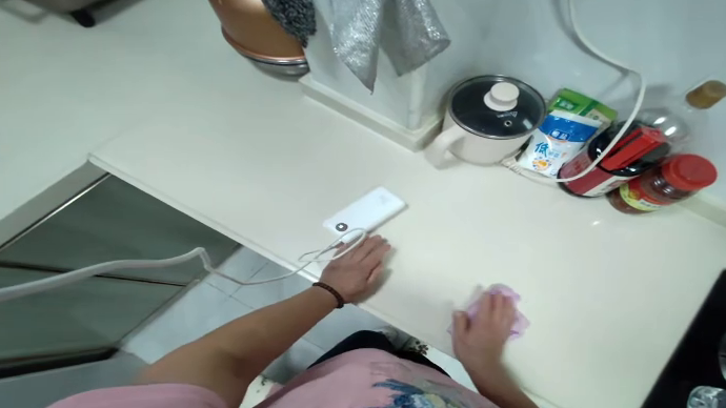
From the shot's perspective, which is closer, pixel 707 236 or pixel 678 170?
pixel 678 170

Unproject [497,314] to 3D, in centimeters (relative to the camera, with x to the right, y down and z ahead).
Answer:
(21.8, 23.6, 48.8)

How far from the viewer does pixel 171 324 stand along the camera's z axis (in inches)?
56.47

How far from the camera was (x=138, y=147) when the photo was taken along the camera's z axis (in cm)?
75.0

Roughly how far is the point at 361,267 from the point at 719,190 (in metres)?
0.69

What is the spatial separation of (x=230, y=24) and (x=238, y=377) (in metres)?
0.77

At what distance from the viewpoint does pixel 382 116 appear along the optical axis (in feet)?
2.24

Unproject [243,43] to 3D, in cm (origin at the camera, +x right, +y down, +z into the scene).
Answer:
(-20.7, -37.7, 73.9)

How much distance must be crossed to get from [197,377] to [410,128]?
58.6cm

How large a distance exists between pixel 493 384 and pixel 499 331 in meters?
0.11

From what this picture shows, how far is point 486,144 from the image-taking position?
0.65m

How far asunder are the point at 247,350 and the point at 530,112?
0.64 meters

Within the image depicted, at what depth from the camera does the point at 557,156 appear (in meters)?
0.63

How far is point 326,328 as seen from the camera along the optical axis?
4.266 ft

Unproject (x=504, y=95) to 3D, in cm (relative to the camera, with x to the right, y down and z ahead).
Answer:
(22.6, -22.4, 55.1)

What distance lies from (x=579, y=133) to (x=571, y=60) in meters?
0.16

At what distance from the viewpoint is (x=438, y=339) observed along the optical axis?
1.748 ft

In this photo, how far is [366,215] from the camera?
61.4 centimetres

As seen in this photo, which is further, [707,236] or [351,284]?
[707,236]

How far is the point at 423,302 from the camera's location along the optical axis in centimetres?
60.4
